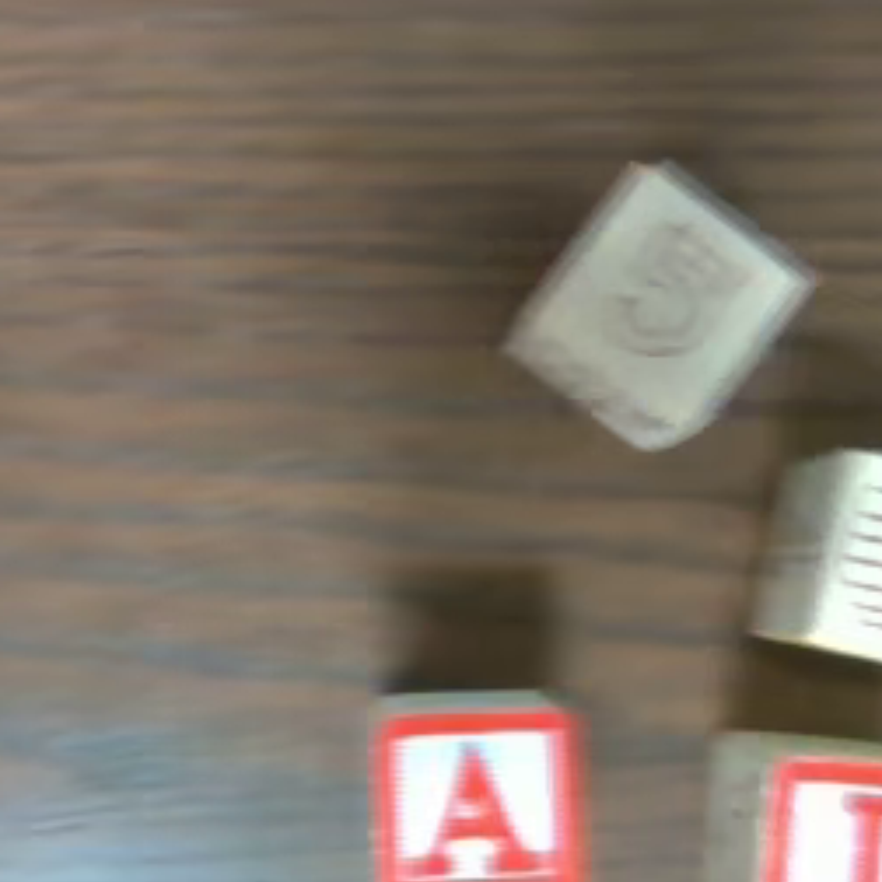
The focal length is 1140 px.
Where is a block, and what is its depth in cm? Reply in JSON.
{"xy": [666, 299], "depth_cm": 17.0}
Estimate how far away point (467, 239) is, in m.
0.200
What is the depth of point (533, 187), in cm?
20.0
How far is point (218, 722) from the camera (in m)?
0.200
